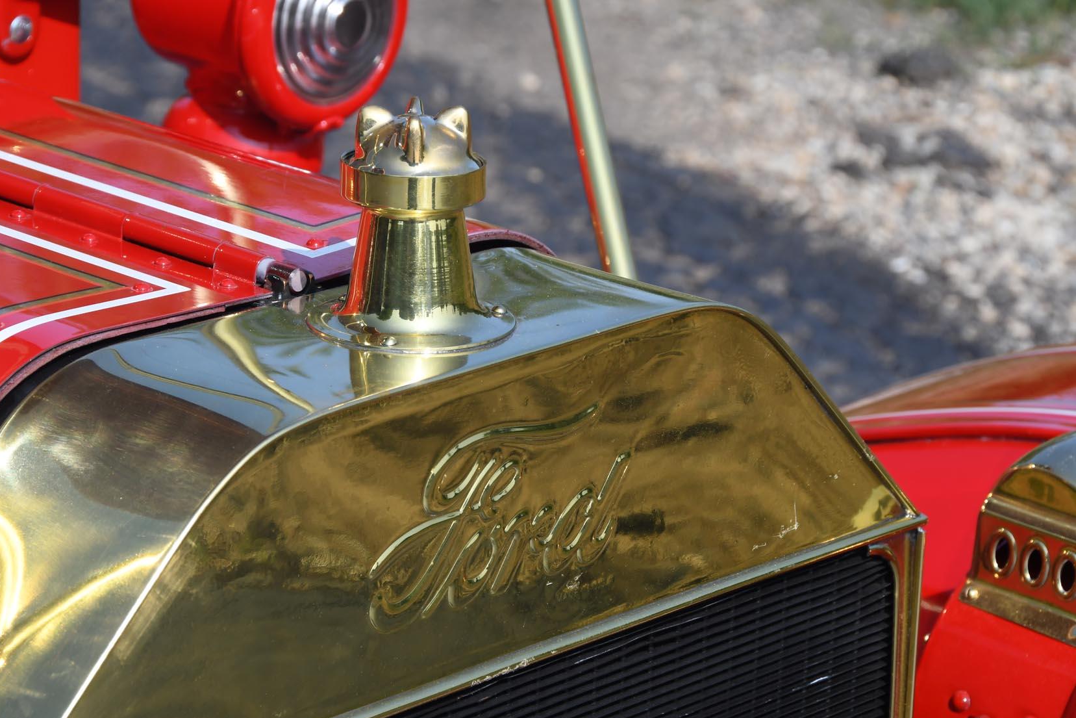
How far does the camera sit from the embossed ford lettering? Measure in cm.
121 centimetres
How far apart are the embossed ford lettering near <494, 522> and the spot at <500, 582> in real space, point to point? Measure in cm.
3 centimetres
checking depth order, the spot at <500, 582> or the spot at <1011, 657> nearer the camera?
The spot at <500, 582>
